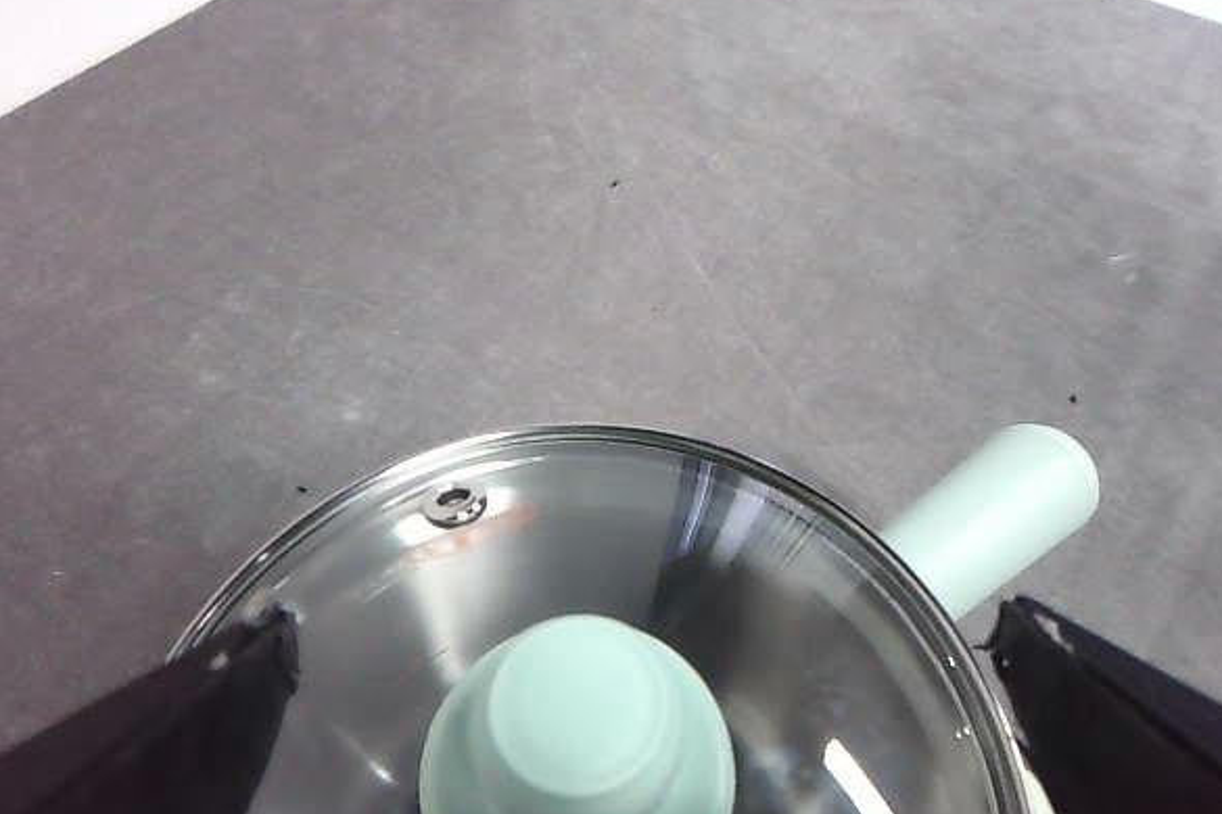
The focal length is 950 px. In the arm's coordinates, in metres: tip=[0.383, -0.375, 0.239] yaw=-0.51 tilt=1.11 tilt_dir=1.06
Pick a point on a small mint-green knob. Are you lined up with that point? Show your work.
Small mint-green knob: at (579, 767)
Where the gripper would land if lowered vertically: (657, 695)
Gap right in the picture ≈ -0.011 m
Gap up in the picture ≈ -0.009 m
Picture right, in the arm's axes = (cos(yaw), sin(yaw)) = (cos(-0.51), sin(-0.51)) = (0.873, -0.488)
Picture up, in the arm's axes = (-sin(yaw), cos(yaw)) = (0.488, 0.873)
Move = gap right · picture right + gap up · picture up = -0.011 · (0.873, -0.488) + (-0.009) · (0.488, 0.873) = (-0.014, -0.002) m
New position = tip + move = (0.383, -0.375) + (-0.014, -0.002) = (0.369, -0.377) m
Distance to move = √((-0.014)² + (-0.002)²) = 0.014 m
Lined up (within 0.02 m)? 0.014 < 0.02, so yes
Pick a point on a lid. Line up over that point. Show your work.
Lid: at (876, 779)
Where the gripper would land if lowered vertically: (657, 695)
Gap right in the picture ≈ 0.043 m
Gap up in the picture ≈ 0.011 m, ignoring height (the point only appears below the landing spot because of the viewpoint)
Picture right, in the arm's axes = (cos(yaw), sin(yaw)) = (cos(-0.51), sin(-0.51)) = (0.873, -0.488)
Picture up, in the arm's axes = (-sin(yaw), cos(yaw)) = (0.488, 0.873)
Move = gap right · picture right + gap up · picture up = 0.043 · (0.873, -0.488) + 0.011 · (0.488, 0.873) = (0.043, -0.011) m
New position = tip + move = (0.383, -0.375) + (0.043, -0.011) = (0.426, -0.386) m
Distance to move = √(0.043² + (-0.011)²) = 0.044 m
Lined up to begin with (within 0.02 m)? 0.044 ≥ 0.02, so no
